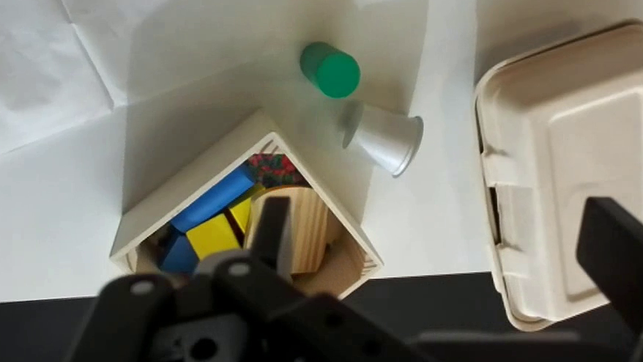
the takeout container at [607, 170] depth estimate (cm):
38.6
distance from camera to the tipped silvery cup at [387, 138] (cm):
37.5
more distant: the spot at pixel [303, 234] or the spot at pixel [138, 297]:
spot at pixel [303, 234]
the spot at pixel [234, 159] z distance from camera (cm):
33.8
